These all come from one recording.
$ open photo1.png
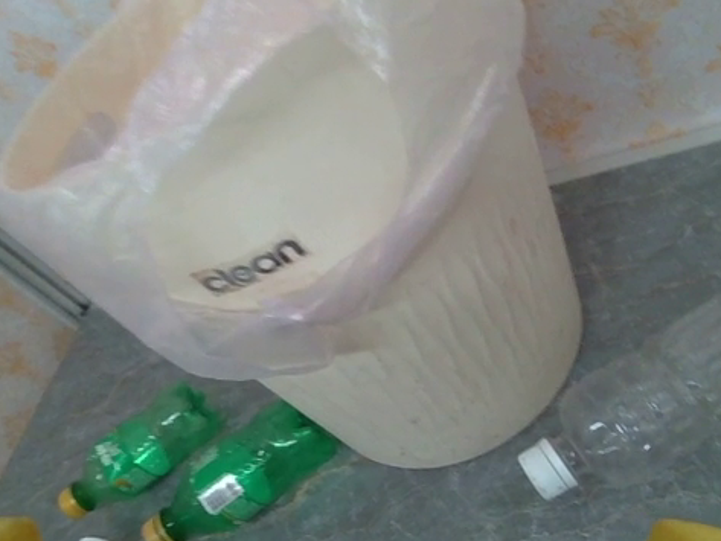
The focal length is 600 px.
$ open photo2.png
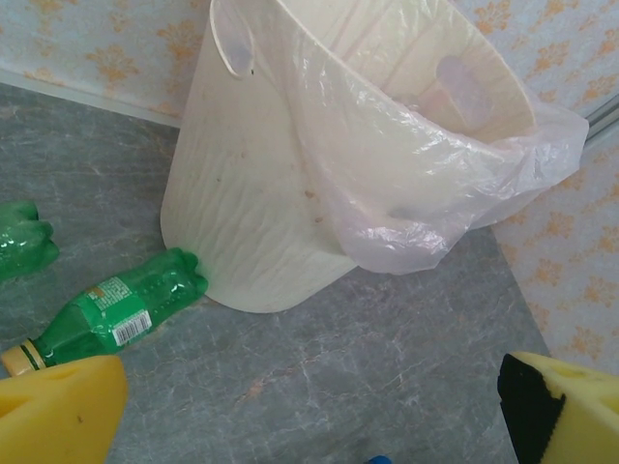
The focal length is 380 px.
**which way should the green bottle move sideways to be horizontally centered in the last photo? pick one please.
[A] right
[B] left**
A

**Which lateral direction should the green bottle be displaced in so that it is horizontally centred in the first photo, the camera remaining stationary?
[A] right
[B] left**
A

